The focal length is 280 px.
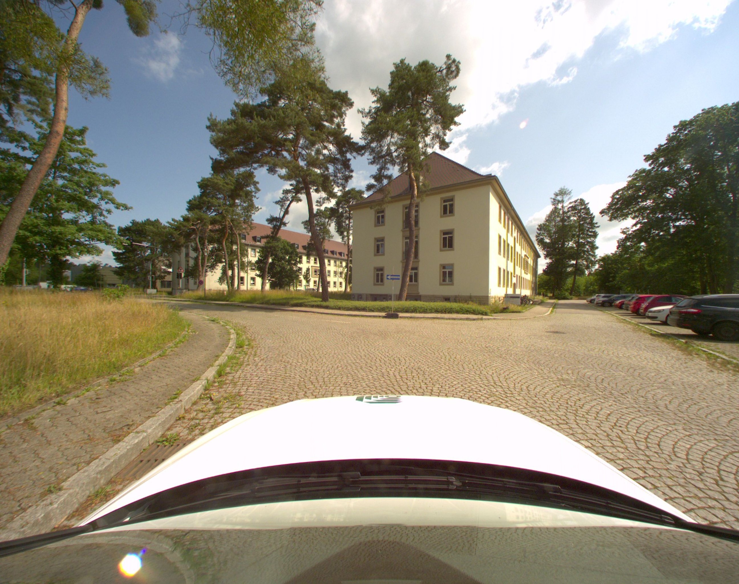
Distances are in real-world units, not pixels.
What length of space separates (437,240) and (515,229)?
17.7m

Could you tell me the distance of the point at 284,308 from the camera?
67.4 feet

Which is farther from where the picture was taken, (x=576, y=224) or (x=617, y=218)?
(x=576, y=224)

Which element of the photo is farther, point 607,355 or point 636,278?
point 636,278

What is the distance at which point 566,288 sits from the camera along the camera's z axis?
246 ft

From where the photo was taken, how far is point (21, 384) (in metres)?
3.43

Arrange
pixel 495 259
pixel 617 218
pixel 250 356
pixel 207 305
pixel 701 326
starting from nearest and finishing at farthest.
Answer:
pixel 250 356 < pixel 701 326 < pixel 207 305 < pixel 495 259 < pixel 617 218

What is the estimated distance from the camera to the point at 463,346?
7440 millimetres

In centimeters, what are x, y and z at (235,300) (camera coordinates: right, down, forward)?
(-1346, 96, 2683)

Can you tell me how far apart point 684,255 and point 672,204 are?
21.4 ft

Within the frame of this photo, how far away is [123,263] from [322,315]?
2588 inches

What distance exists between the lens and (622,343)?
8395 mm

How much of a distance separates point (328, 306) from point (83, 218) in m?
19.8

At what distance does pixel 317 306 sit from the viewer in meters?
20.8

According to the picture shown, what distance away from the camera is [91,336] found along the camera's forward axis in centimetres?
488

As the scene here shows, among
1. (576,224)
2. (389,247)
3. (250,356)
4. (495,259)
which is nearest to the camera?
(250,356)

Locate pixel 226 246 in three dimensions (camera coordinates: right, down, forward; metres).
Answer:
(-22.35, -6.57, 41.68)

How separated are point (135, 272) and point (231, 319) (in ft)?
211

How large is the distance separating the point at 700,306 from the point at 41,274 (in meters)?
42.1

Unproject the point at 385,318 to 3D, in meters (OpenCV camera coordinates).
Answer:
(0.58, 1.56, 15.59)

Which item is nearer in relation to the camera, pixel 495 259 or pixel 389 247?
pixel 495 259

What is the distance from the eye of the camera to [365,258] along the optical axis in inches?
1360

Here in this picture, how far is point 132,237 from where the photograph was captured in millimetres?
59158
